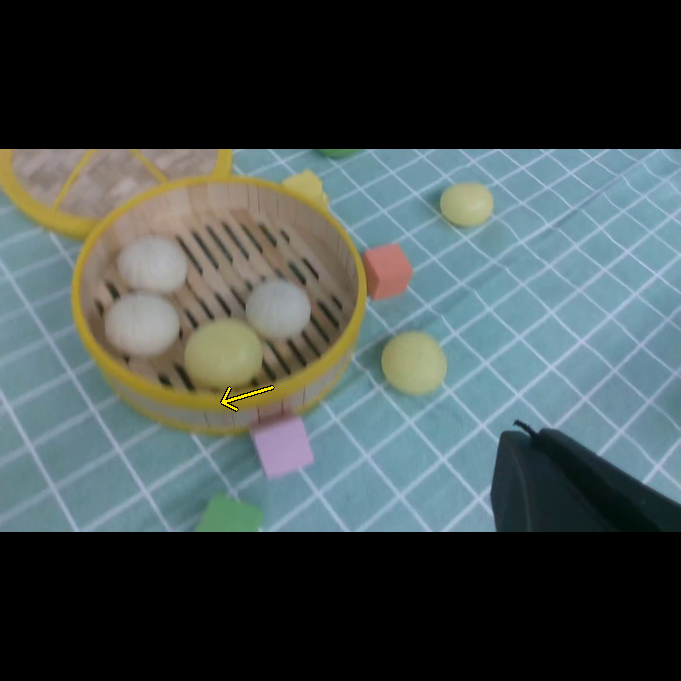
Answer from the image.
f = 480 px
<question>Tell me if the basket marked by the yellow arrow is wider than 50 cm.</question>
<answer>no</answer>
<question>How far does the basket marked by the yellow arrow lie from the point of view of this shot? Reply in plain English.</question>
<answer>The estimated depth of the basket marked by the yellow arrow from the camera is 32.3 cm.</answer>
